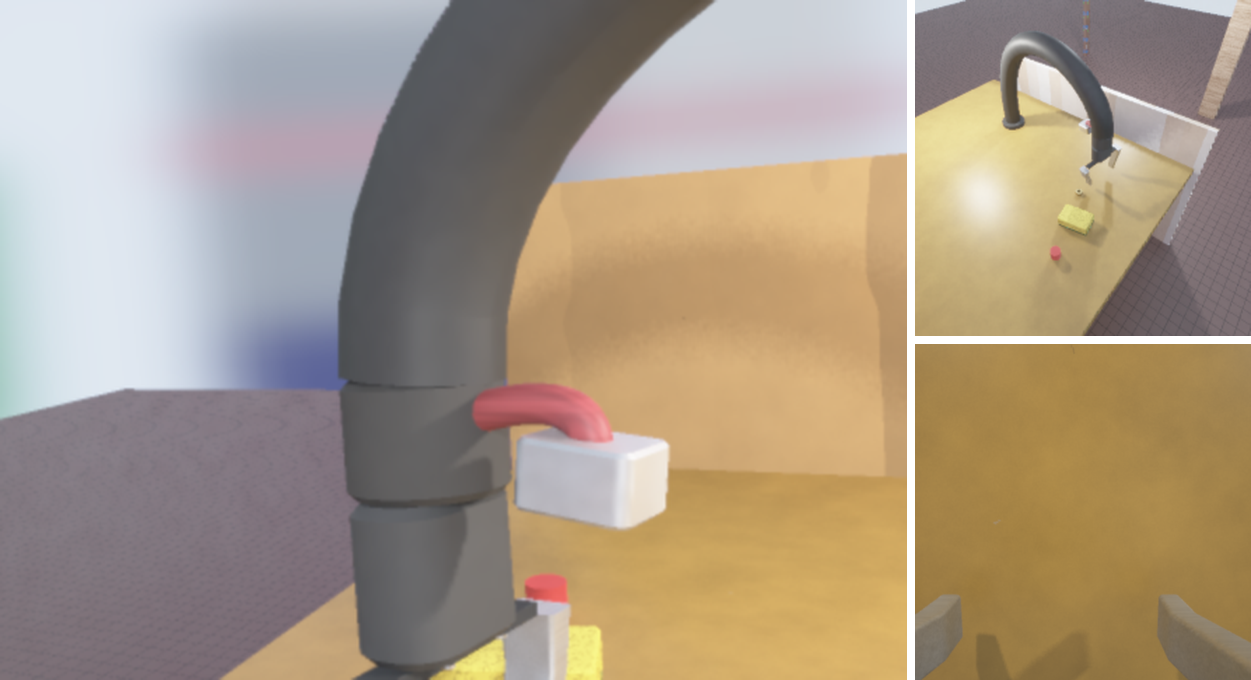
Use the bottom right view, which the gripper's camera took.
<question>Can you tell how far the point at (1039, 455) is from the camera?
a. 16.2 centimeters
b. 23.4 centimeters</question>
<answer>a. 16.2 centimeters</answer>
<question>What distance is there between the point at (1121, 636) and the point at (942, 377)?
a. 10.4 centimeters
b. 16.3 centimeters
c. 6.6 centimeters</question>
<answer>b. 16.3 centimeters</answer>
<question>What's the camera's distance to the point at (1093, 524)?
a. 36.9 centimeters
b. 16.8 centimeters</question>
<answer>b. 16.8 centimeters</answer>
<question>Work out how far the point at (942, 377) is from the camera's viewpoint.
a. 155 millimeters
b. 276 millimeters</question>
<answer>a. 155 millimeters</answer>
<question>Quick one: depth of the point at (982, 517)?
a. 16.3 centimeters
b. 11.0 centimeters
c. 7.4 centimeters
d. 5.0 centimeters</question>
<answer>a. 16.3 centimeters</answer>
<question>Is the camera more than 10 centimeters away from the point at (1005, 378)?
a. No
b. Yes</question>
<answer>b. Yes</answer>
